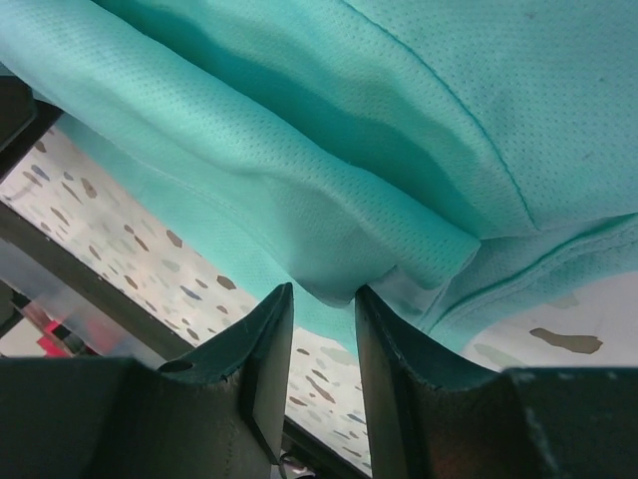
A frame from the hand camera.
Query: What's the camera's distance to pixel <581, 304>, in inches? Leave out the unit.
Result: 4.4
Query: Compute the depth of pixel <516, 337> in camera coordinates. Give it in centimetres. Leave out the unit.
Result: 13.4
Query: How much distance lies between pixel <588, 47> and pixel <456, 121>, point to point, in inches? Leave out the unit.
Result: 1.1
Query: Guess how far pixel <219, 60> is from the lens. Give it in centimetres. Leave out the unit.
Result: 11.6
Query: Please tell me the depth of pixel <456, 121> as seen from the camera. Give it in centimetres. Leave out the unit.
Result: 8.9
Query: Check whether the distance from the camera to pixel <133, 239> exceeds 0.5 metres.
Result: No.
